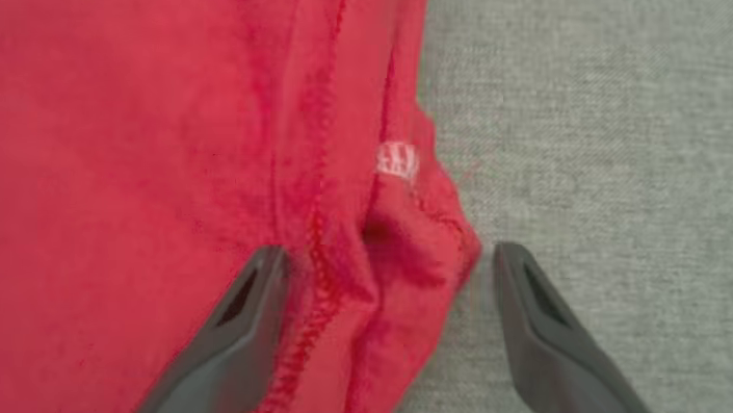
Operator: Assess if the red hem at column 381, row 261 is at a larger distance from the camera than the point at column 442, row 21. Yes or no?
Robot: no
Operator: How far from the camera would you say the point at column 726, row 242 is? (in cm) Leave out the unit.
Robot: 10.5
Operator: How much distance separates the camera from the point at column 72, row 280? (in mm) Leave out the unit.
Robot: 99
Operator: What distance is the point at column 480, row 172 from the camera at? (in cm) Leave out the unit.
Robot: 11.2
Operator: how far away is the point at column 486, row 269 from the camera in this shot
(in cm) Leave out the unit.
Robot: 10.4
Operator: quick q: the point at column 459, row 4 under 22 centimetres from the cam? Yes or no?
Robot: yes
